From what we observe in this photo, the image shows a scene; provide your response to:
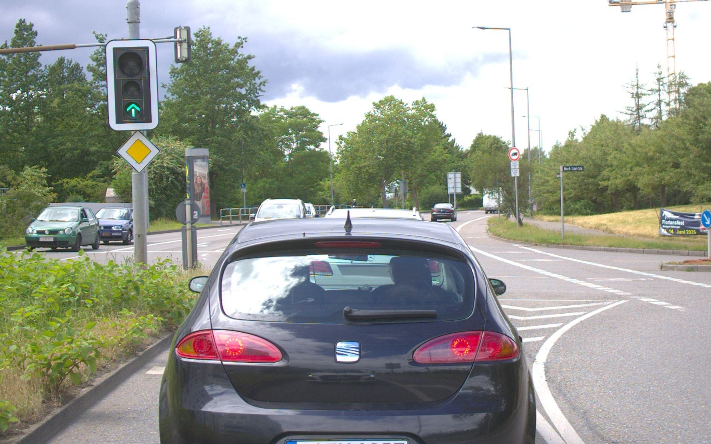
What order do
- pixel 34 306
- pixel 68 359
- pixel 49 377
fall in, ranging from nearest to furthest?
pixel 49 377
pixel 68 359
pixel 34 306

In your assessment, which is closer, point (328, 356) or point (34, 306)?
point (328, 356)

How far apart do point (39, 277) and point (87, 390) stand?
454 cm

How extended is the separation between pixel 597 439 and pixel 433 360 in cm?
363

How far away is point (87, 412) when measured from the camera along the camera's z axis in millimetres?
8919

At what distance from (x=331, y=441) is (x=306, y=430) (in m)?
0.11

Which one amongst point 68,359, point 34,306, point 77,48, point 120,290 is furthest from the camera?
point 77,48

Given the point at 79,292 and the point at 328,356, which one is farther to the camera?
the point at 79,292

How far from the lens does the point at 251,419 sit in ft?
17.5

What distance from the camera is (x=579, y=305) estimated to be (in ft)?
64.2

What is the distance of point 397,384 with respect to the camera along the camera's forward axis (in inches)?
205

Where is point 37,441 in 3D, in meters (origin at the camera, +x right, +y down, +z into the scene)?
(-1.91, 1.32, 7.67)

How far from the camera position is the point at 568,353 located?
13.3 metres

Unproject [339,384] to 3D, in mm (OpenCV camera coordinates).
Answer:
(-63, 658, 5190)

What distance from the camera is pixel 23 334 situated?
10309 millimetres

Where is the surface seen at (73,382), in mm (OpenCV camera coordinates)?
(-1989, 1127, 8968)

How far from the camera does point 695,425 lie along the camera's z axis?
9.00m

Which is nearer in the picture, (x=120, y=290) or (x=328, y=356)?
(x=328, y=356)

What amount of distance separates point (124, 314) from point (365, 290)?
8.30 metres

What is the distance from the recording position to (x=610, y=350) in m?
13.7

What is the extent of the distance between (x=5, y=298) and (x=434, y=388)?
8.23 metres

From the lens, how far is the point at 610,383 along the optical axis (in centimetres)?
1106

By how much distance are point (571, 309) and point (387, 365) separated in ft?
45.8
